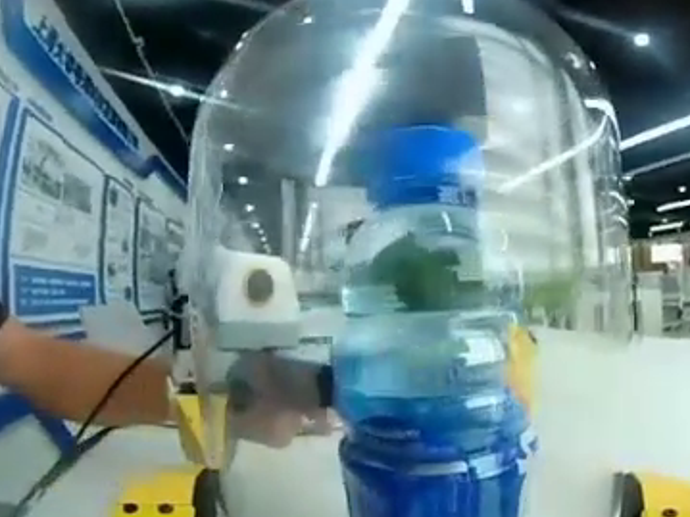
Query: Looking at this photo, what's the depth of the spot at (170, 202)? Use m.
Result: Approximately 4.593 m.
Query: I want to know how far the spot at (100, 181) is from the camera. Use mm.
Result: 2651 mm or so.
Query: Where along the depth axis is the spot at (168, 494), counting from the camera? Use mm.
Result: Around 85 mm.
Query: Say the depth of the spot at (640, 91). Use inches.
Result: Somewhere near 108.2 in.
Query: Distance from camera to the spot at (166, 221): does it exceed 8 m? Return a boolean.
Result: False
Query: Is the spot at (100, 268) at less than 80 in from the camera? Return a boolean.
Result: False
